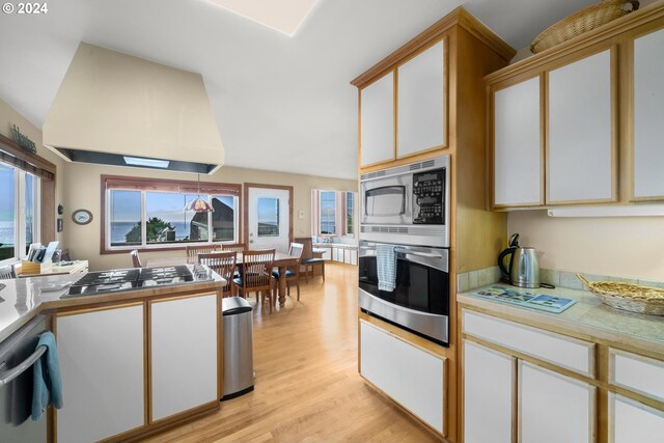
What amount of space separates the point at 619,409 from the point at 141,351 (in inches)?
93.8

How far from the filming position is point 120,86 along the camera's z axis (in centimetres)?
181

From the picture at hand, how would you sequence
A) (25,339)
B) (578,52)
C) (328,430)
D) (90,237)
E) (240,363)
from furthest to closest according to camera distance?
(90,237)
(240,363)
(328,430)
(578,52)
(25,339)

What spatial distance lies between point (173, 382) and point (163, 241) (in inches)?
159

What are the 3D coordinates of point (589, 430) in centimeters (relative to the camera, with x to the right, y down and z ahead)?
(108, 87, 111)

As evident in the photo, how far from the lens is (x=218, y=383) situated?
190 cm

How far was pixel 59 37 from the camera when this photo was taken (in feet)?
5.48

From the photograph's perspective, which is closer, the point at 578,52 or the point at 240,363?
the point at 578,52

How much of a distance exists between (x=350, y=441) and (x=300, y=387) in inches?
24.9

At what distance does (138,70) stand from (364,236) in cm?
203

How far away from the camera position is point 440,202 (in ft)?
5.21

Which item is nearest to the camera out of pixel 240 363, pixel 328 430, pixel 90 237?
pixel 328 430

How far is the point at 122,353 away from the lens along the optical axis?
1.58m

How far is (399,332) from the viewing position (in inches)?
72.6

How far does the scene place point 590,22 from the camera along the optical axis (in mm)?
1350

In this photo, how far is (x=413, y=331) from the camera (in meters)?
1.74

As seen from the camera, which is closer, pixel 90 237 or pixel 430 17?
pixel 430 17

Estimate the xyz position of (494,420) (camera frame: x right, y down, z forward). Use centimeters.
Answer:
(85, 104, 139)

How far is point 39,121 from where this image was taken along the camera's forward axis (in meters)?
3.04

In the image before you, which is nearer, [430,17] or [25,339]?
[25,339]

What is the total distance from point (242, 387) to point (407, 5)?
2.77 metres

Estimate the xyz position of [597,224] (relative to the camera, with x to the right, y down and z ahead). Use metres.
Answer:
(1.60, 0.02, 1.60)

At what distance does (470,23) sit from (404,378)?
7.42 ft
